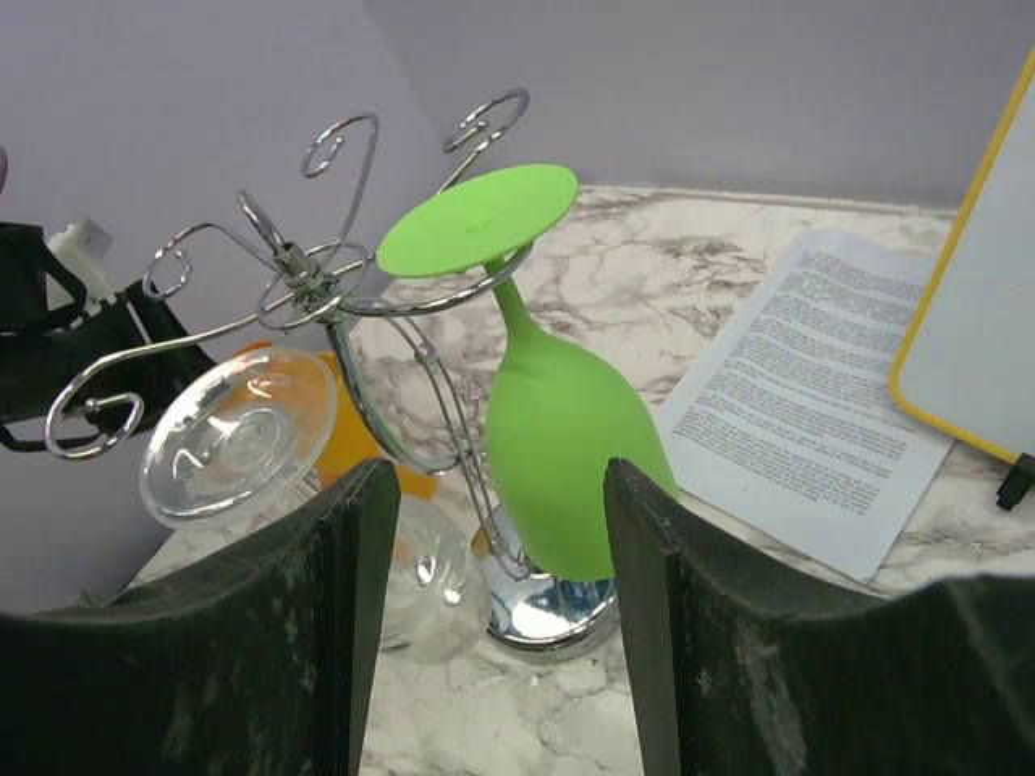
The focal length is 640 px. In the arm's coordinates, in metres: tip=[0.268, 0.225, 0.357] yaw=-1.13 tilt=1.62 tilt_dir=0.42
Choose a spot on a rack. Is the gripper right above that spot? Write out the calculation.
Rack: pixel (324, 275)
Going straight down, the gripper lands: below the picture
Gap right in the picture ≈ -0.096 m
Gap up in the picture ≈ 0.146 m
Picture right, in the arm's axes = (cos(yaw), sin(yaw)) = (cos(-1.13), sin(-1.13)) = (0.427, -0.904)
Picture up, in the arm's axes = (-sin(yaw), cos(yaw)) = (0.904, 0.427)
Move = gap right * picture right + gap up * picture up = -0.096 * (0.427, -0.904) + 0.146 * (0.904, 0.427) = (0.091, 0.149) m
Target = tip + move = (0.268, 0.225) + (0.091, 0.149) = (0.359, 0.374) m
Length of the move = sqrt(0.091^2 + 0.149^2) = 0.175 m
Lined up (within 0.02 m)? 0.175 >= 0.02, so no
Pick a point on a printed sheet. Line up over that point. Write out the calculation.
Printed sheet: pixel (809, 404)
Going straight down, the gripper lands: below the picture
Gap right in the picture ≈ 0.124 m
Gap up in the picture ≈ 0.252 m
Picture right, in the arm's axes = (cos(yaw), sin(yaw)) = (cos(-1.13), sin(-1.13)) = (0.427, -0.904)
Picture up, in the arm's axes = (-sin(yaw), cos(yaw)) = (0.904, 0.427)
Move = gap right * picture right + gap up * picture up = 0.124 * (0.427, -0.904) + 0.252 * (0.904, 0.427) = (0.281, -0.004) m
Target = tip + move = (0.268, 0.225) + (0.281, -0.004) = (0.549, 0.221) m
Length of the move = sqrt(0.281^2 + (-0.004)^2) = 0.281 m
Lined up to begin with (within 0.02 m)? 0.281 >= 0.02, so no
